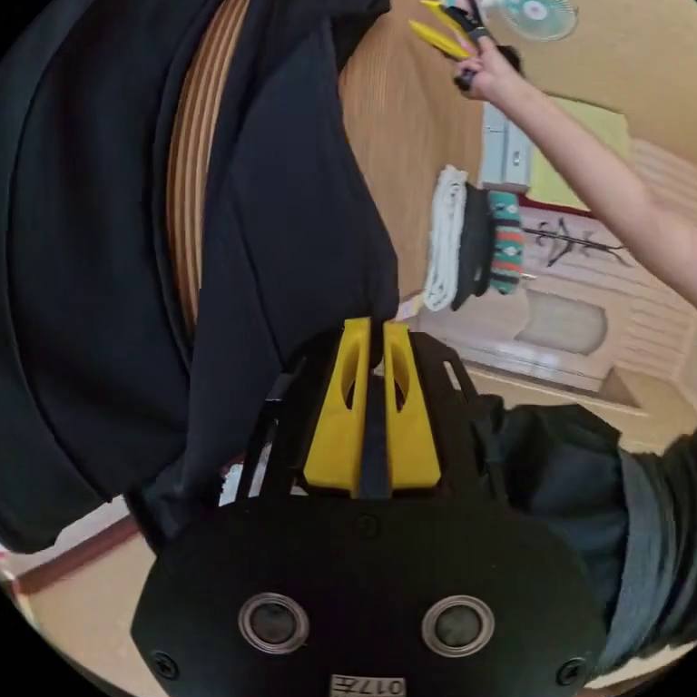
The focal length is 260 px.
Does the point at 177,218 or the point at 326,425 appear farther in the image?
the point at 177,218

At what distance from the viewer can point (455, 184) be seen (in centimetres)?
44.1

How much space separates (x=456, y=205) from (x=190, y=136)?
50.5cm

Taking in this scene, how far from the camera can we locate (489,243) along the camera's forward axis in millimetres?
614

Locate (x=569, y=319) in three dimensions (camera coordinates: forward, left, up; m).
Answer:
(1.656, -1.889, 0.217)

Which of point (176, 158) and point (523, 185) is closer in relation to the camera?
point (176, 158)

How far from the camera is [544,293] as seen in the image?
5.552 ft

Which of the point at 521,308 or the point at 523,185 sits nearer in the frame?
the point at 523,185

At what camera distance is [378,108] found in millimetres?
229

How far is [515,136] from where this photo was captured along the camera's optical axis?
3.490 feet

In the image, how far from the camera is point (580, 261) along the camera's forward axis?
4.637 feet

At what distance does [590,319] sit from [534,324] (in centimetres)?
54.1

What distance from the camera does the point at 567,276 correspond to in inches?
59.84

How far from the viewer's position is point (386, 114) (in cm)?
24.5

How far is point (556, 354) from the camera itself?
1829mm

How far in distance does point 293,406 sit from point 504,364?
2525mm

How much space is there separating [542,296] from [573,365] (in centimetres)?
76.0

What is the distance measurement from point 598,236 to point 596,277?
349 mm

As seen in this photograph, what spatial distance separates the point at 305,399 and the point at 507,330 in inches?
93.85

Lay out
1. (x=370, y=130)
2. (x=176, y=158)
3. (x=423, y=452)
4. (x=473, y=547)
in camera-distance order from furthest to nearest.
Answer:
(x=370, y=130) → (x=176, y=158) → (x=423, y=452) → (x=473, y=547)

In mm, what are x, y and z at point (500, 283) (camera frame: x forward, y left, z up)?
(651, -448, 188)

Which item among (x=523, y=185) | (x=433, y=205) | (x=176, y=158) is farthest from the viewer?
(x=523, y=185)

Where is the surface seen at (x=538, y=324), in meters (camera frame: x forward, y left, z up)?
(1.824, -1.651, 0.183)
